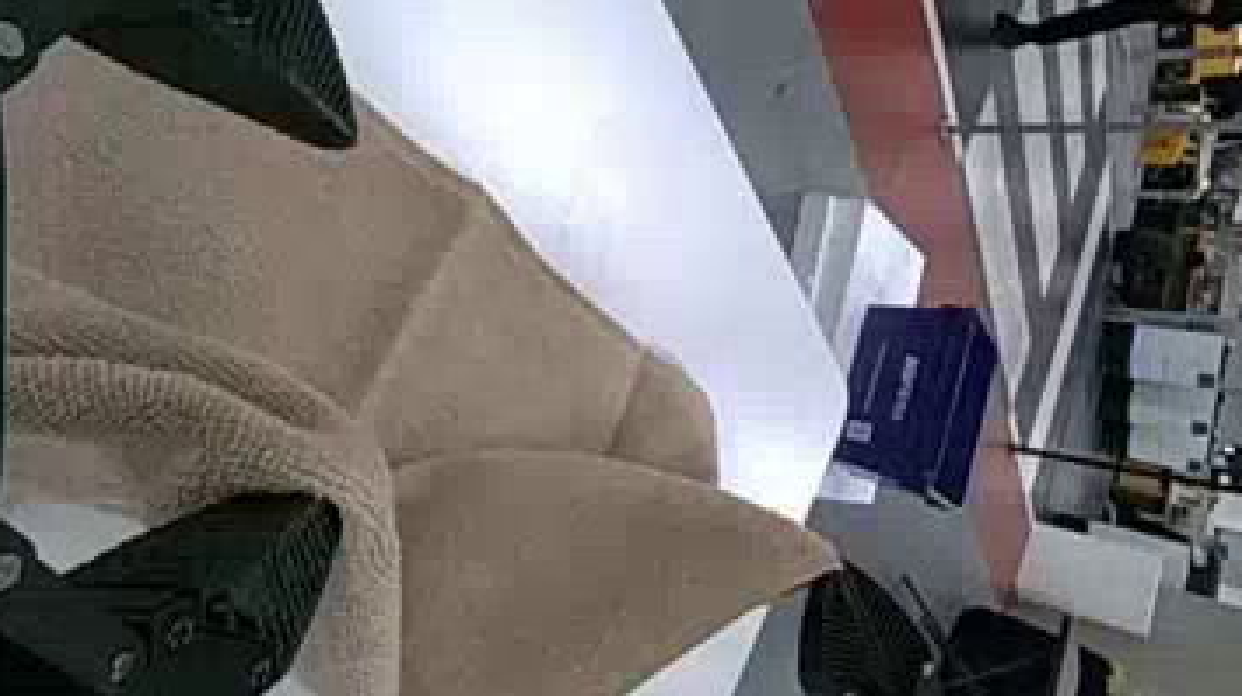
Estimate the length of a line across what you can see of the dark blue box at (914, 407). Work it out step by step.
Real span ≈ 50.9 cm
Edges: (897, 485), (937, 308)
Apparent span = √((937 − 897)² + (485 − 308)²) = 181 px
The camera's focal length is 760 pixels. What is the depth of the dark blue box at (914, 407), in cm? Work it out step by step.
Depth = focal length × real span ÷ apparent span = 760 × 50.9 ÷ 181 = 213.7 cm
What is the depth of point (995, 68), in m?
3.791
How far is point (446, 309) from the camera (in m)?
0.379
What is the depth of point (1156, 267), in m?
7.041
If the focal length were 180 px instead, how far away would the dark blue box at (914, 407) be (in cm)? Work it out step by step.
Depth = focal length × real span ÷ apparent span = 180 × 50.9 ÷ 181 = 50.6 cm
